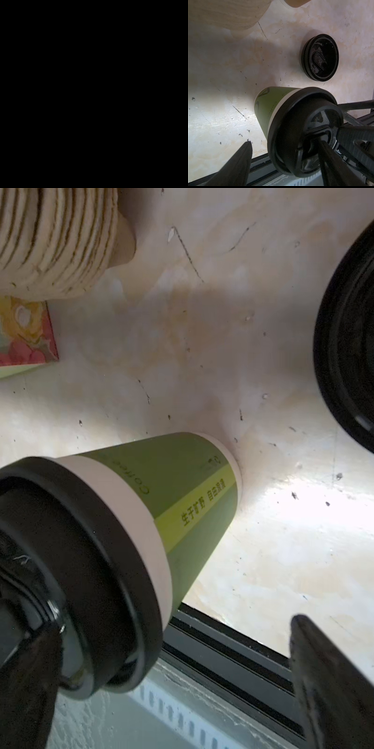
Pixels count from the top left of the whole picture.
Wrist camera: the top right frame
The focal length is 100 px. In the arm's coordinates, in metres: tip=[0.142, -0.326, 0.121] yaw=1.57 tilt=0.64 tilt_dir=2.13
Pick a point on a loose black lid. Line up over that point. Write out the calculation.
Loose black lid: pixel (320, 57)
Spot straight below the gripper: (283, 148)
Offset right in the picture ≈ 0.156 m
Offset up in the picture ≈ 0.095 m
Picture right, in the arm's axes = (cos(yaw), sin(yaw)) = (cos(1.57), sin(1.57)) = (0.001, 1.000)
Picture up, in the arm's axes = (-sin(yaw), cos(yaw)) = (-1.000, 0.001)
Move = offset right × picture right + offset up × picture up = 0.156 × (0.001, 1.000) + 0.095 × (-1.000, 0.001) = (-0.095, 0.156) m
Target = tip + move = (0.142, -0.326) + (-0.095, 0.156) = (0.047, -0.170) m
Length of the move = √((-0.095)² + 0.156²) = 0.183 m
Lined up before the move (within 0.02 m)? 0.183 ≥ 0.02, so no
